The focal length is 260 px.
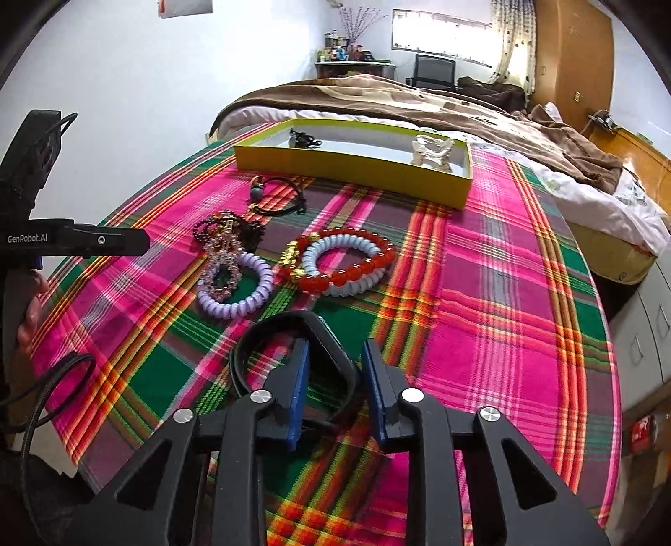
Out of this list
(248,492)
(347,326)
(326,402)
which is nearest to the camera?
(248,492)

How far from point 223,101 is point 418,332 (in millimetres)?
1880

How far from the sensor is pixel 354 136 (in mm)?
348

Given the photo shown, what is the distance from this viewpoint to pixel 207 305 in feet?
0.471

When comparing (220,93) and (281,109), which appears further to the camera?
(220,93)

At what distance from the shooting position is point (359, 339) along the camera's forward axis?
135 millimetres

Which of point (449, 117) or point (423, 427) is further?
point (449, 117)

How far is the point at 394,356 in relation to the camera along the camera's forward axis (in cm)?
12.7

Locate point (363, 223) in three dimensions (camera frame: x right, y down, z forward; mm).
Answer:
(25, -48, 207)

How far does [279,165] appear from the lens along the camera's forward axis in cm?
27.3

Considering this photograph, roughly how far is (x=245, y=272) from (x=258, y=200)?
101 millimetres

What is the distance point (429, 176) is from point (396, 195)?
40mm

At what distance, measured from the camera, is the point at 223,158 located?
340 millimetres

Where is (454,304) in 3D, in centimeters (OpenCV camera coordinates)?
(7.5, 1.4, 14.9)

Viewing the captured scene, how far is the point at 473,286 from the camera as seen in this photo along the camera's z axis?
0.519 feet

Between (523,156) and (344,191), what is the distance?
669 mm

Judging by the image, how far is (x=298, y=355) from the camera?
4.00 inches

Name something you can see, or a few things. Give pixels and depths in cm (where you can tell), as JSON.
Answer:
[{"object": "plaid cloth", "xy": [503, 294], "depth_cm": 15.2}, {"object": "black band", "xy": [294, 336]}]
